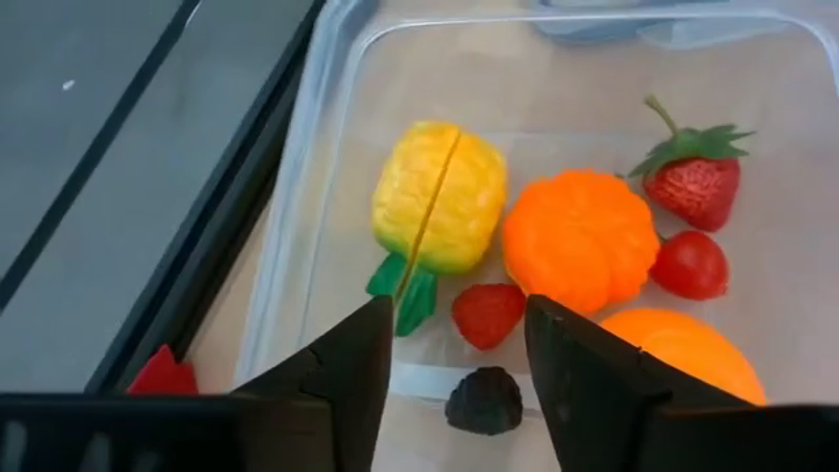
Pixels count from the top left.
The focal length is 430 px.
The side of the image the small red strawberry at pixel (688,171) must move toward to reach the tupperware is the left.
In this photo, the way the yellow toy pineapple must go, left or right, to reach the small red strawberry at pixel (688,171) is right.
Horizontal move in the image needed to bring the yellow toy pineapple to the orange pumpkin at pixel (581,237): right.
Toward the tupperware, the yellow toy pineapple must move in the image in this vertical direction: up.
toward the tupperware, the camera-relative depth direction for the yellow toy pineapple: farther
